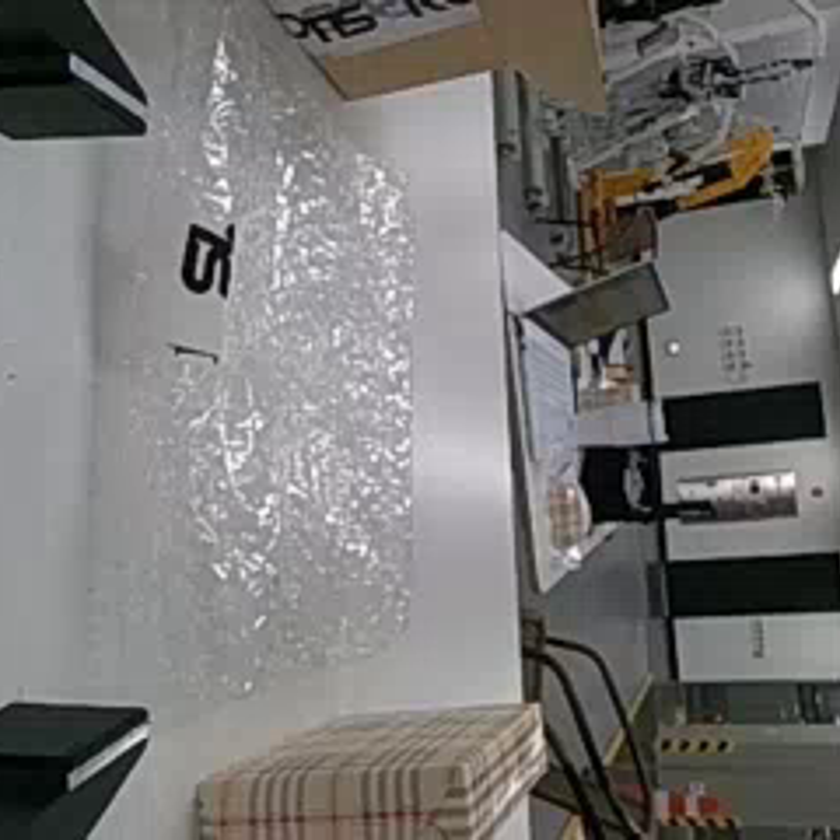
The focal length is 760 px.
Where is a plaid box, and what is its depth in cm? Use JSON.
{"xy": [418, 775], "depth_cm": 24.9}
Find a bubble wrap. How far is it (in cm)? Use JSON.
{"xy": [302, 365], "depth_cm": 36.6}
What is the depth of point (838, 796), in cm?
710.9
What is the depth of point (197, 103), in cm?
31.1
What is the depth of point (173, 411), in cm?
27.9
